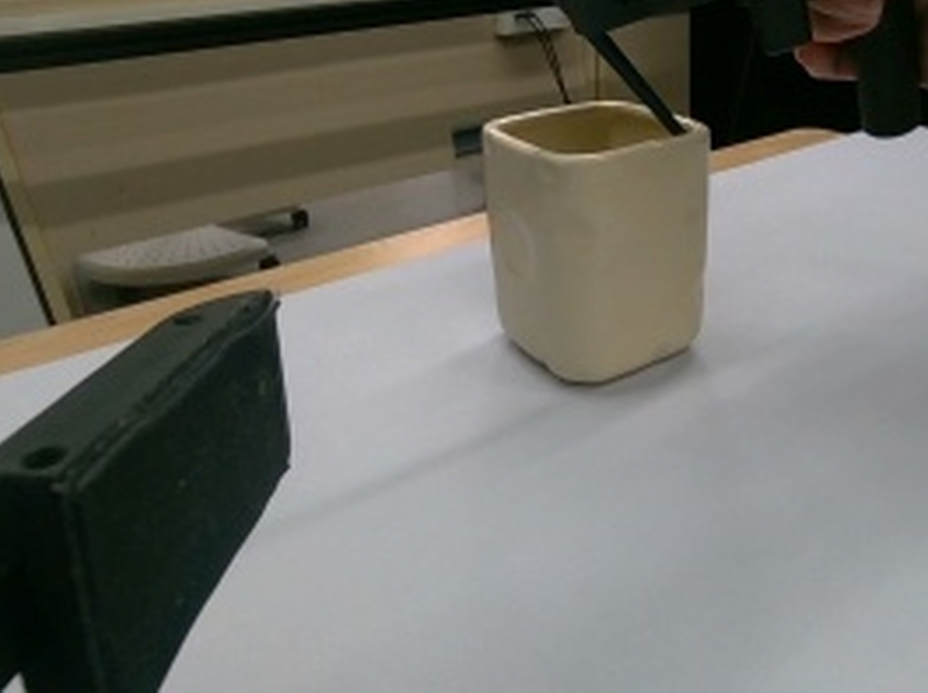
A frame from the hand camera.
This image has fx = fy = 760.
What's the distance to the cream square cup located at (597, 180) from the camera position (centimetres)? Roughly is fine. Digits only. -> 30
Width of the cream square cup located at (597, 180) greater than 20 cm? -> no
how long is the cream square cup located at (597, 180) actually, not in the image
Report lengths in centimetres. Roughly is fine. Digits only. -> 14
